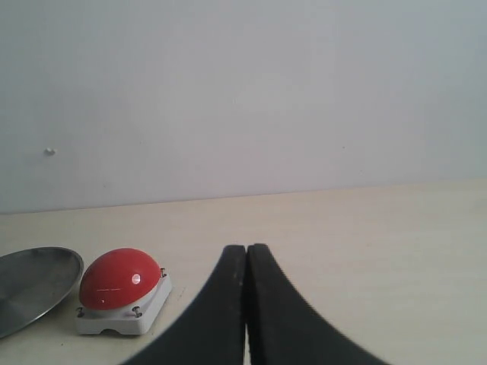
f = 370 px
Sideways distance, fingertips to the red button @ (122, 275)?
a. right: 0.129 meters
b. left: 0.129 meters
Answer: b
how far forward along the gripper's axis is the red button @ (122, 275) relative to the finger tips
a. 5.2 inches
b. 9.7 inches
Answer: b
